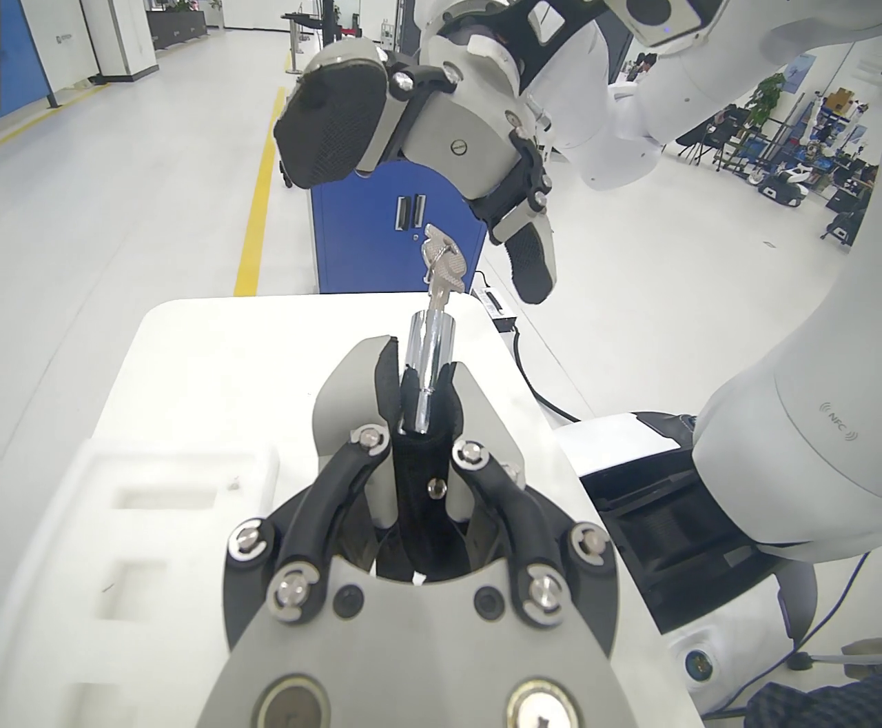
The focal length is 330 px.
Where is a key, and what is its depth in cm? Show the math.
Location: (442, 256)
Edges: (427, 268), (466, 264)
Size in the image = √((466 - 427)² + (268 - 264)²) = 39 px
Real size ≈ 1.8 cm
Depth = focal length · real size / size in the image = 330 · 1.8 / 39 = 15.2 cm
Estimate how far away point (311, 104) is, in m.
0.119
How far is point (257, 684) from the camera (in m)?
0.046
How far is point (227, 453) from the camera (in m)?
0.360
